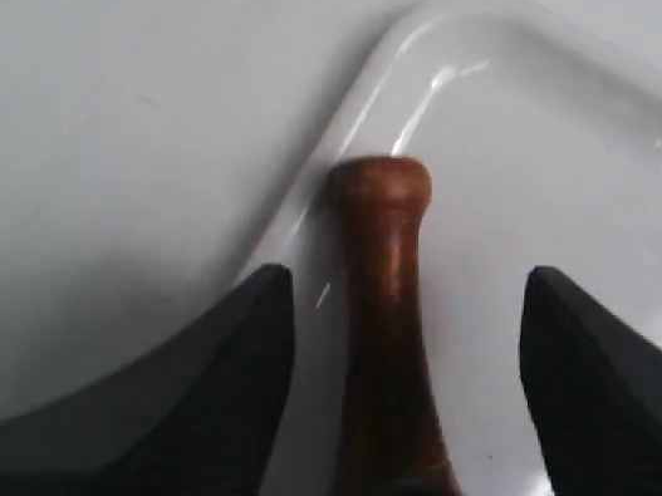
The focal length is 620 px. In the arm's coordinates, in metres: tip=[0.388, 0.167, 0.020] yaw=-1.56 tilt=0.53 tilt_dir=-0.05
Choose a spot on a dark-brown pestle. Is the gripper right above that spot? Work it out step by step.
Dark-brown pestle: pixel (385, 319)
Spot straight below the gripper: (406, 339)
Gap right in the picture ≈ -0.004 m
Gap up in the picture ≈ 0.004 m
Picture right, in the arm's axes = (cos(yaw), sin(yaw)) = (cos(-1.56), sin(-1.56)) = (0.011, -1.000)
Picture up, in the arm's axes = (-sin(yaw), cos(yaw)) = (1.000, 0.011)
Move = gap right × picture right + gap up × picture up = -0.004 × (0.011, -1.000) + 0.004 × (1.000, 0.011) = (0.004, 0.004) m
New position = tip + move = (0.388, 0.167) + (0.004, 0.004) = (0.392, 0.171) m
Length of the move = √(0.004² + 0.004²) = 0.006 m
Lined up (within 0.02 m)? 0.006 < 0.02, so yes
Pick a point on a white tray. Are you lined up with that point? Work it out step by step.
White tray: pixel (591, 145)
Spot straight below the gripper: (406, 339)
Gap right in the picture ≈ 0.050 m
Gap up in the picture ≈ 0.048 m
Picture right, in the arm's axes = (cos(yaw), sin(yaw)) = (cos(-1.56), sin(-1.56)) = (0.011, -1.000)
Picture up, in the arm's axes = (-sin(yaw), cos(yaw)) = (1.000, 0.011)
Move = gap right × picture right + gap up × picture up = 0.050 × (0.011, -1.000) + 0.048 × (1.000, 0.011) = (0.049, -0.049) m
New position = tip + move = (0.388, 0.167) + (0.049, -0.049) = (0.437, 0.118) m
Length of the move = √(0.049² + (-0.049)²) = 0.069 m
Lined up (within 0.02 m)? 0.069 ≥ 0.02, so no
